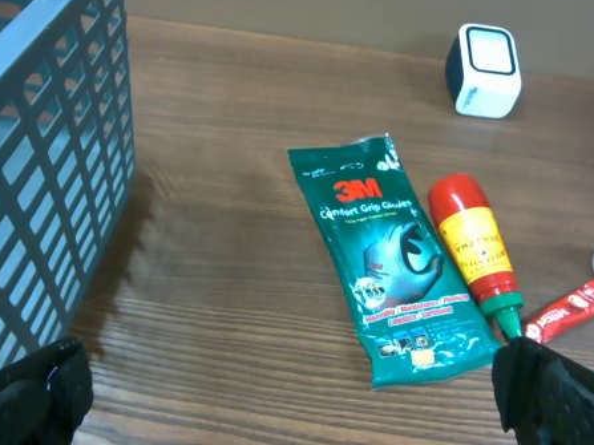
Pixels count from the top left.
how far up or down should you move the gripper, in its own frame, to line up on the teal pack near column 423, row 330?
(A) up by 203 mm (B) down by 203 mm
B
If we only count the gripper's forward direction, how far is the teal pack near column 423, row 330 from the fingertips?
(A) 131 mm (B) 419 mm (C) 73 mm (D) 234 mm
D
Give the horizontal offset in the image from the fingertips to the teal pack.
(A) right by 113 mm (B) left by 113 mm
A
